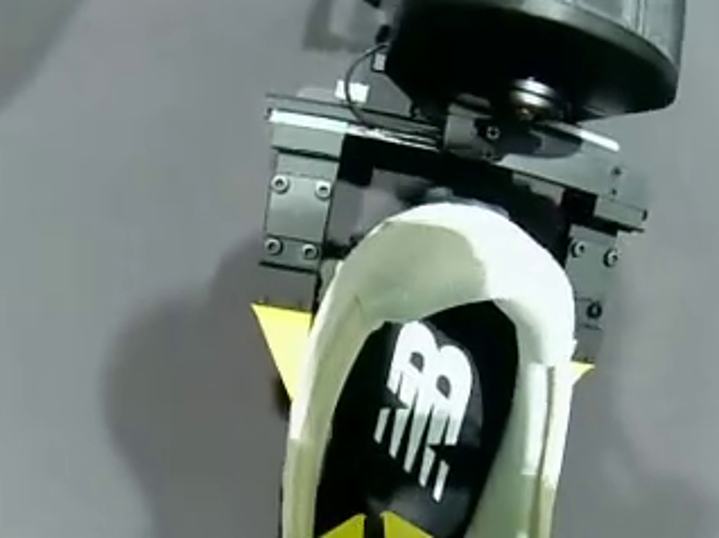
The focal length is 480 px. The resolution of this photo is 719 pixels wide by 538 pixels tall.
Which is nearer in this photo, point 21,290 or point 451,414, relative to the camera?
point 451,414

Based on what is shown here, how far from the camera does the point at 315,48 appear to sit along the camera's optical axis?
21.8 centimetres

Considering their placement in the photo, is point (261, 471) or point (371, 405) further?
point (261, 471)

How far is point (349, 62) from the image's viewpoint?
8.55 inches

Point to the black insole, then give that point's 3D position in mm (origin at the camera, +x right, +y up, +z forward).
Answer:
(432, 417), at (26, -51, 159)

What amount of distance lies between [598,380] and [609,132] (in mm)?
126

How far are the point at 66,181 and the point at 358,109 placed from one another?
0.161 metres

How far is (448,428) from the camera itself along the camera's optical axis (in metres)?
0.158

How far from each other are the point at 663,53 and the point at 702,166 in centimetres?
19.3

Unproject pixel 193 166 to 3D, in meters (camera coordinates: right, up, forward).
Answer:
(-0.077, 0.050, 0.211)

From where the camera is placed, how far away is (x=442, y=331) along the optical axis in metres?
0.162

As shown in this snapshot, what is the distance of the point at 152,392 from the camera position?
0.201 metres

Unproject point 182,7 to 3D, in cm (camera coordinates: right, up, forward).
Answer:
(-9.5, 14.5, 22.0)

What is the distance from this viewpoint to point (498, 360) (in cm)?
15.9

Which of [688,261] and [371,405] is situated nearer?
[371,405]

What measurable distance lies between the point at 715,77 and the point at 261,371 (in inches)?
12.41

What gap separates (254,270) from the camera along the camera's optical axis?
20.7 centimetres

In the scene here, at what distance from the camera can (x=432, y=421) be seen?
158 millimetres
